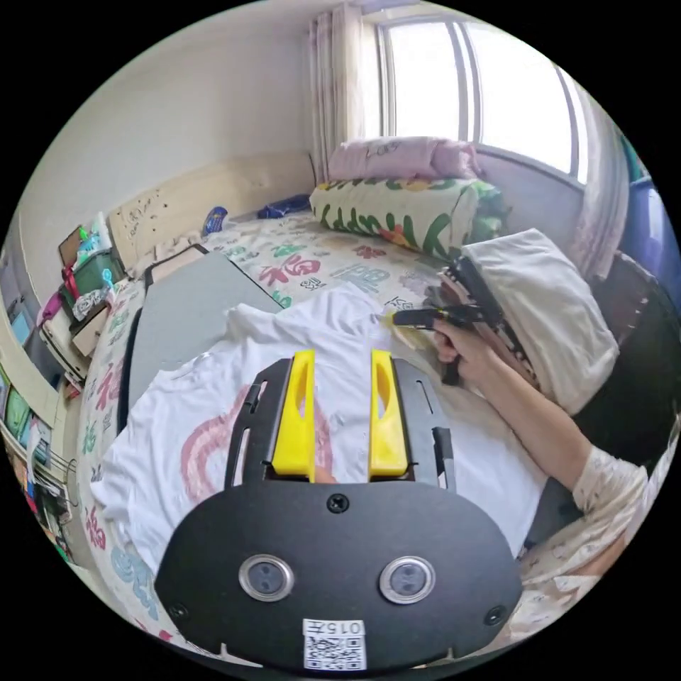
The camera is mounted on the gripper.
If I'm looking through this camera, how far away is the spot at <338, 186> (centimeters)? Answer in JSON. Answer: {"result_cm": 89.6}
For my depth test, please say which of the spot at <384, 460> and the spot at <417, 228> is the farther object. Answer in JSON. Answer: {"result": "spot at <417, 228>"}
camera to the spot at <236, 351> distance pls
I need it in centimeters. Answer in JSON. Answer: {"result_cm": 39.9}
